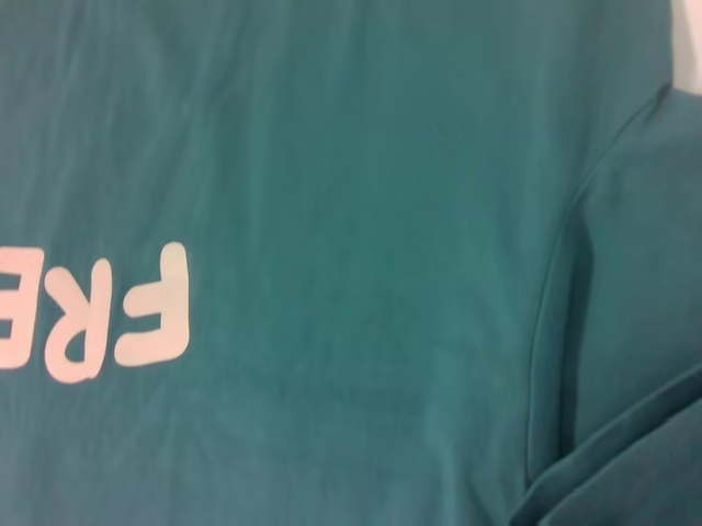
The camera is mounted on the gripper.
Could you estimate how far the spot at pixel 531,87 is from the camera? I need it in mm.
225mm.
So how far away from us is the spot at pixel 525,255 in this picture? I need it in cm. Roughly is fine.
21cm.
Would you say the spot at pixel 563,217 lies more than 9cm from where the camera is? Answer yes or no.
Yes.
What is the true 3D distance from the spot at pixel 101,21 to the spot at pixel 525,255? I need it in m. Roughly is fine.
0.23m.
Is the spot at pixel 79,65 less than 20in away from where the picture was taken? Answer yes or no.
Yes.
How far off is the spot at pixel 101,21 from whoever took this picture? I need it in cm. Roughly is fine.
31cm.
